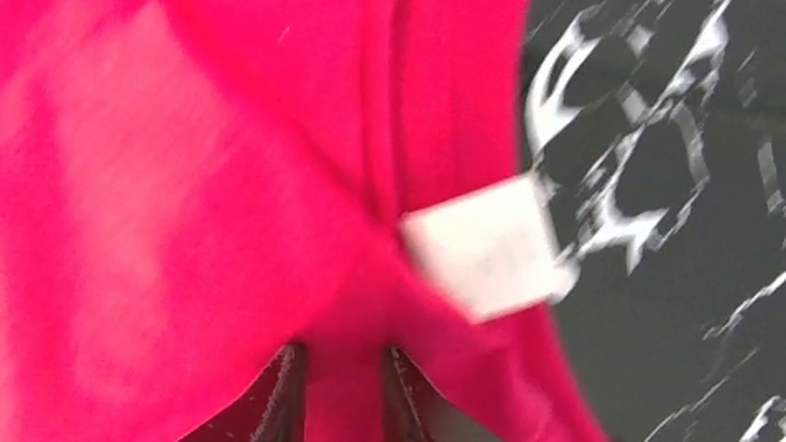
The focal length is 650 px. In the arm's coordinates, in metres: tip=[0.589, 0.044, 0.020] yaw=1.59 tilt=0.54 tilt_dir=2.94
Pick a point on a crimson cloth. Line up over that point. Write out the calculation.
Crimson cloth: at (135, 112)
Where the gripper would land: (340, 358)
Gap right in the picture ≈ -0.040 m
Gap up in the picture ≈ 0.056 m
Picture right, in the arm's axes = (cos(yaw), sin(yaw)) = (cos(1.59), sin(1.59)) = (-0.019, 1.000)
Picture up, in the arm's axes = (-sin(yaw), cos(yaw)) = (-1.000, -0.019)
Move = gap right × picture right + gap up × picture up = -0.040 × (-0.019, 1.000) + 0.056 × (-1.000, -0.019) = (-0.055, -0.041) m
New position = tip + move = (0.589, 0.044) + (-0.055, -0.041) = (0.534, 0.003) m
Distance to move = √((-0.055)² + (-0.041)²) = 0.069 m
Lined up already (within 0.02 m)? 0.069 ≥ 0.02, so no
